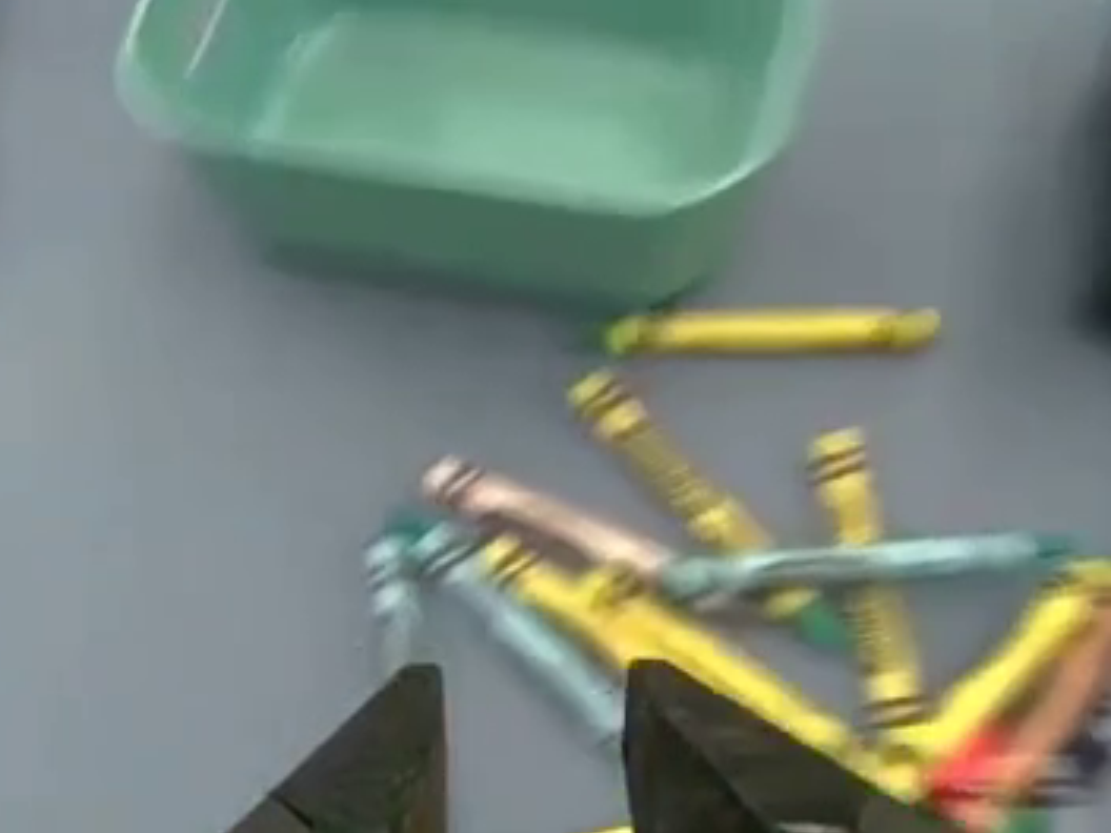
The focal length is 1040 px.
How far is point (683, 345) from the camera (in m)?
0.265
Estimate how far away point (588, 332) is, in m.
0.274
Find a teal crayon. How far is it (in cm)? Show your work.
Location: (705, 582)
Opposite edges: (661, 583), (1070, 551)
Size in pixels = √((1070 − 661)² + (583 − 551)²) = 410 px
True size ≈ 9.5 cm
Depth = focal length × true size / size in pixels = 1040 × 9.5 / 410 = 24.1 cm
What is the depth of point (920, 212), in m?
0.276
